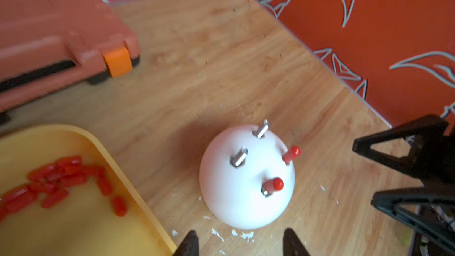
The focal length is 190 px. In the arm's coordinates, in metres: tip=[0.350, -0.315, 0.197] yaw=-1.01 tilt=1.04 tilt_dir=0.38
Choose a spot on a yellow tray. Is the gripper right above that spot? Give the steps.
Yellow tray: at (69, 254)
Going straight down, the gripper lands at: (198, 247)
Error right in the picture ~ -0.139 m
Error up in the picture ~ -0.007 m
Picture right, in the arm's axes = (cos(yaw), sin(yaw)) = (cos(-1.01), sin(-1.01)) = (0.532, -0.847)
Picture up, in the arm's axes = (-sin(yaw), cos(yaw)) = (0.847, 0.532)
Move = error right * picture right + error up * picture up = -0.139 * (0.532, -0.847) + (-0.007) * (0.847, 0.532) = (-0.080, 0.114) m
Target = tip + move = (0.350, -0.315) + (-0.080, 0.114) = (0.270, -0.201) m
Length of the move = sqrt((-0.080)**2 + 0.114**2) = 0.139 m
Lined up (within 0.02 m)? 0.139 >= 0.02, so no
